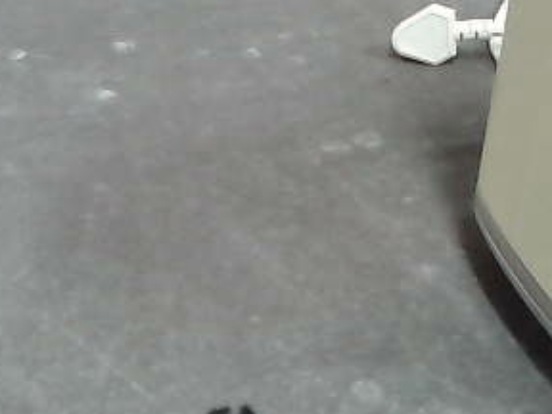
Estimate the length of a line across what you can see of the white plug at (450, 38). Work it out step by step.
Real size ≈ 2.8 cm
Endpoints: (449, 9), (452, 56)
Apparent size = √((452 - 449)² + (56 - 9)²) = 47 px
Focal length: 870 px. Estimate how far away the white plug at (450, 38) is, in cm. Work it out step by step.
Distance from the camera = focal length · real size / apparent size = 870 · 2.8 / 47 = 51.8 cm
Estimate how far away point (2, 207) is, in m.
0.390
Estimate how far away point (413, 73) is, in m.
0.500
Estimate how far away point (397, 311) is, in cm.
32.6
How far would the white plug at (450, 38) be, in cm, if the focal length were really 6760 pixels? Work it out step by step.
Distance from the camera = focal length · real size / apparent size = 6760 · 2.8 / 47 = 402.7 cm
